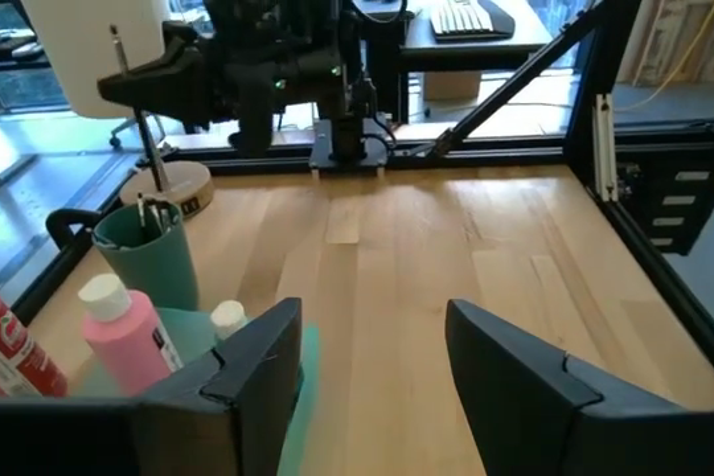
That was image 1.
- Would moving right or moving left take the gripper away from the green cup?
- Right
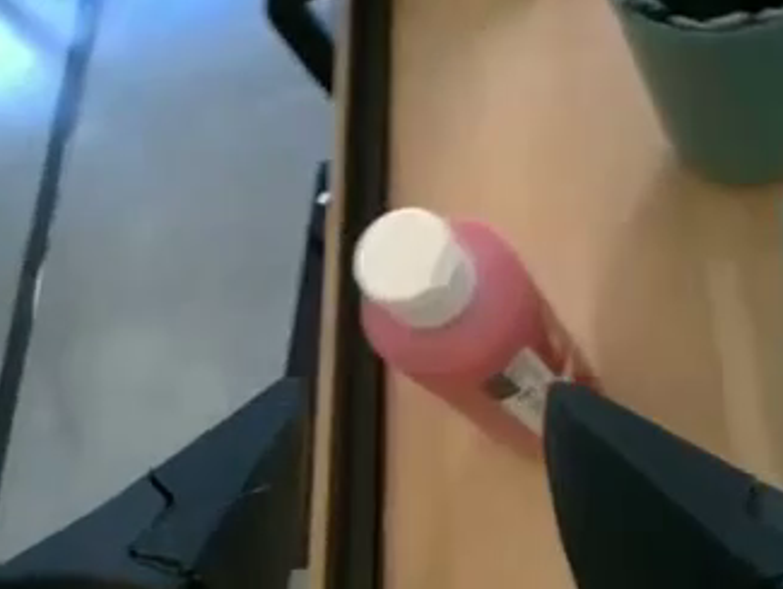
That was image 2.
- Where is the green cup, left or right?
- Right
